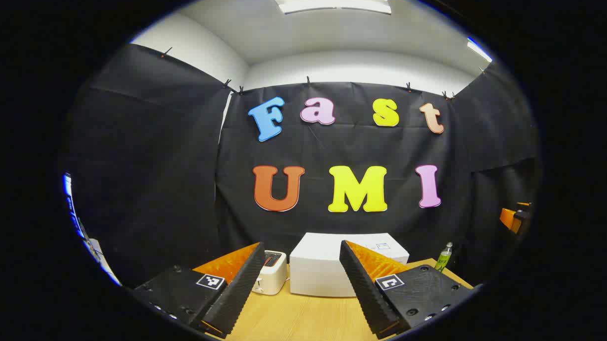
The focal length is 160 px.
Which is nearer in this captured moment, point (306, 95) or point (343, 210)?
point (343, 210)

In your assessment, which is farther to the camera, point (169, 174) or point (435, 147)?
point (435, 147)

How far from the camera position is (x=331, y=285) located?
16.01 inches

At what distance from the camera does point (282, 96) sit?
1.02 meters

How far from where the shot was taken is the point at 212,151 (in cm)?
91.4

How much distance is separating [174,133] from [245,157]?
1.615ft

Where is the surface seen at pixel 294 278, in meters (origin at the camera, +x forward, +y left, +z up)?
(0.426, 0.034, -0.418)

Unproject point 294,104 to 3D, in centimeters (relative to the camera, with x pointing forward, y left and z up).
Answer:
(100.3, 6.1, 51.0)

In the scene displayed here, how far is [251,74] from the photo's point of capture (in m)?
1.72

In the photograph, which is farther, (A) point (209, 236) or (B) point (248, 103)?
(B) point (248, 103)

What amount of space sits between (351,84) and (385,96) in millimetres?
263

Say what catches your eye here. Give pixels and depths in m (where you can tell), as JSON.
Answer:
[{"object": "microwave oven", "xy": [338, 271], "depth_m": 0.403}, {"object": "toaster", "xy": [270, 278], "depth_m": 0.399}, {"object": "bottle", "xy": [443, 257]}]

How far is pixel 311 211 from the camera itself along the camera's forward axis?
33.31 inches

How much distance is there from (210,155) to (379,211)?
3.593 feet

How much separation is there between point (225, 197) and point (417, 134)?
1.32 m

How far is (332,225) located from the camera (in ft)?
2.67

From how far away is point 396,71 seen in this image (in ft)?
3.40

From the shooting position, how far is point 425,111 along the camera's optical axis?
829mm
